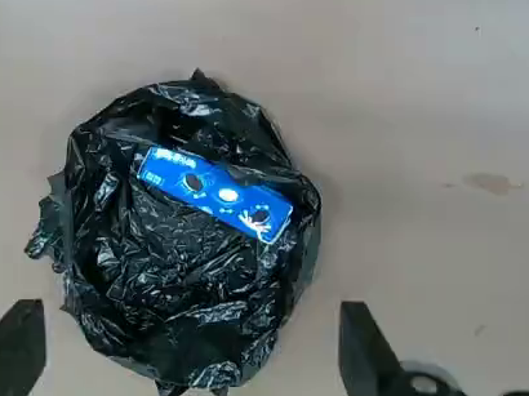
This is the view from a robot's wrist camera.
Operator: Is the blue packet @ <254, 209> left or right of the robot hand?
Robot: Right.
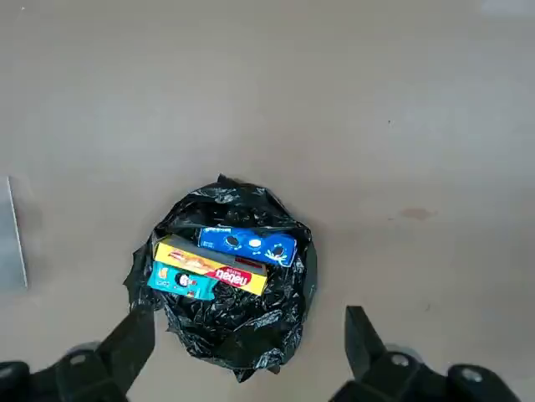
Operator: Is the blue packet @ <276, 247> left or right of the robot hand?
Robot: Right.
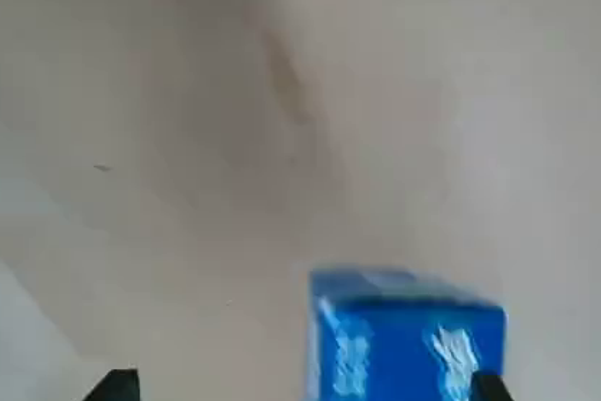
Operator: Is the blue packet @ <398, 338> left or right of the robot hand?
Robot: Right.
